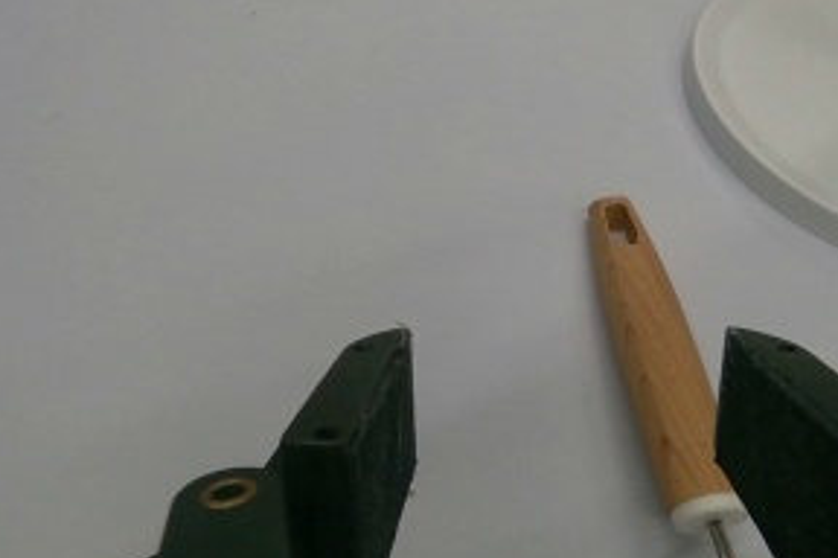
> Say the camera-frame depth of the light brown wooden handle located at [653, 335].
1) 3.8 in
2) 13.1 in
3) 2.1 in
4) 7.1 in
4
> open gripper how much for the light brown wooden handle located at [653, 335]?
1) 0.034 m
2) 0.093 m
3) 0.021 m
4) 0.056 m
3
